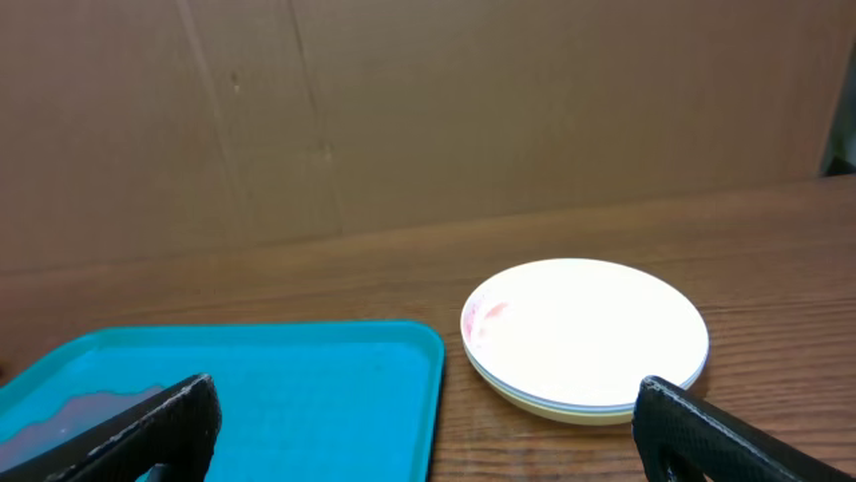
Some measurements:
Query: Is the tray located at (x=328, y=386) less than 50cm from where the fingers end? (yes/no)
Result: yes
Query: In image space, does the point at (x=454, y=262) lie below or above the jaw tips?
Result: The point at (x=454, y=262) appears above the jaw tips in the image.
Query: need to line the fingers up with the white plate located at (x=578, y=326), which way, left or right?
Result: From what I can see, right.
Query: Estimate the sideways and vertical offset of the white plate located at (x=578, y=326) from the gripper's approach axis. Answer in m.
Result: You'd move 0.133m right and 0.155m down.
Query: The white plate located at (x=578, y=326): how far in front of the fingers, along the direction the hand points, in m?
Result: Around 0.242m forward.
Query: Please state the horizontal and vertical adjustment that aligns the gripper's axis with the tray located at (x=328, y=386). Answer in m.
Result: Shift 0.081m left and 0.190m down.
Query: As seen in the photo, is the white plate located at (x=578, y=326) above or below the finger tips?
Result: The white plate located at (x=578, y=326) appears above the finger tips in the photo.
